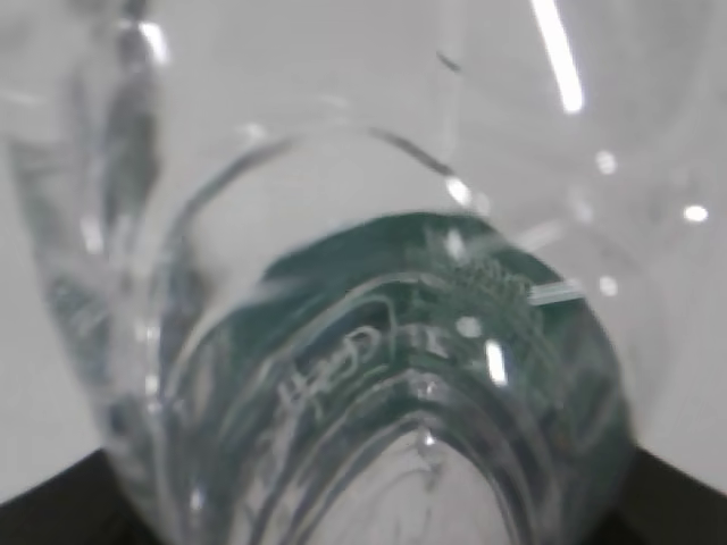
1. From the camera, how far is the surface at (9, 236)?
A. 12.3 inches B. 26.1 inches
A
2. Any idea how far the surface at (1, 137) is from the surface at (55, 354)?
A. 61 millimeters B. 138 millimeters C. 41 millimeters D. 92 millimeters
B
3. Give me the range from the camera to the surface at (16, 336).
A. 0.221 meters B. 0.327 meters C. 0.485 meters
B
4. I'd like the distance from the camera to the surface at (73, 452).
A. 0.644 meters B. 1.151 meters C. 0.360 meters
C
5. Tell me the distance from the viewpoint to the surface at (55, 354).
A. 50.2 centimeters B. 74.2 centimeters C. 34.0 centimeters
C
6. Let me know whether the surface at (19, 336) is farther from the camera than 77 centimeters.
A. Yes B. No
B
